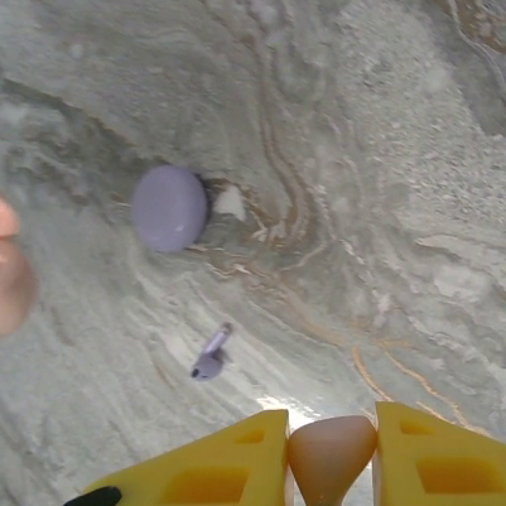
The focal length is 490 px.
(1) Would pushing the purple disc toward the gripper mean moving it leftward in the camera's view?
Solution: No.
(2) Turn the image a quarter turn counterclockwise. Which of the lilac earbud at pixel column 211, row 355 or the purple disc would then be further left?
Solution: The purple disc.
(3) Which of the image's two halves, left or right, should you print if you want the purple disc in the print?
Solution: Left.
